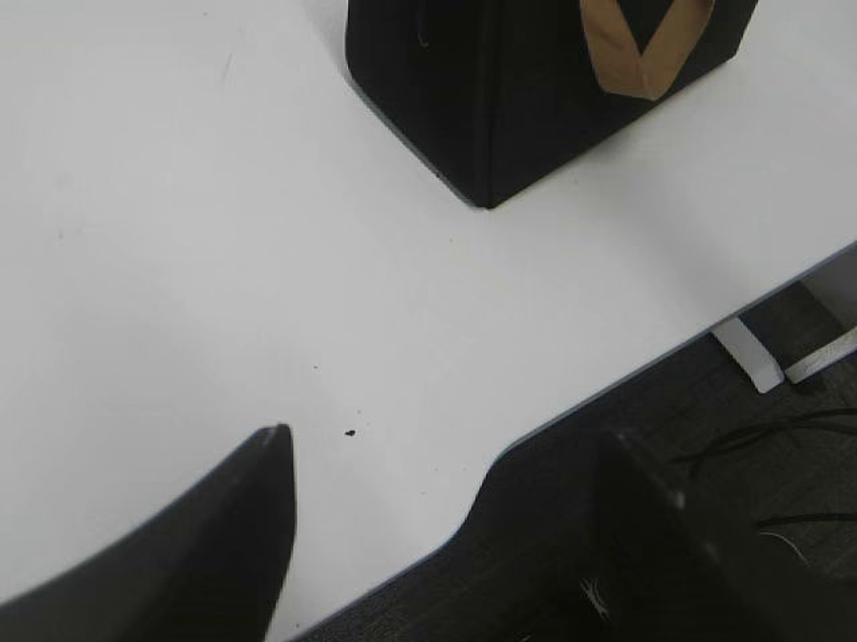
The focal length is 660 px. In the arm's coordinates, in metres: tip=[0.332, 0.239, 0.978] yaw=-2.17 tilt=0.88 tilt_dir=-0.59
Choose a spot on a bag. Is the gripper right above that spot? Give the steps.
Bag: at (508, 79)
Where the gripper would land: (438, 595)
Offset right in the picture: about 0.036 m
Offset up in the picture: about 0.235 m
Picture right, in the arm's axes = (cos(yaw), sin(yaw)) = (cos(-2.17), sin(-2.17)) = (-0.564, -0.826)
Picture up, in the arm's axes = (-sin(yaw), cos(yaw)) = (0.826, -0.564)
Move = offset right * picture right + offset up * picture up = 0.036 * (-0.564, -0.826) + 0.235 * (0.826, -0.564) = (0.174, -0.162) m
New position = tip + move = (0.332, 0.239) + (0.174, -0.162) = (0.506, 0.077) m
Length of the move = sqrt(0.174^2 + (-0.162)^2) = 0.238 m
Lined up (within 0.02 m)? 0.238 >= 0.02, so no
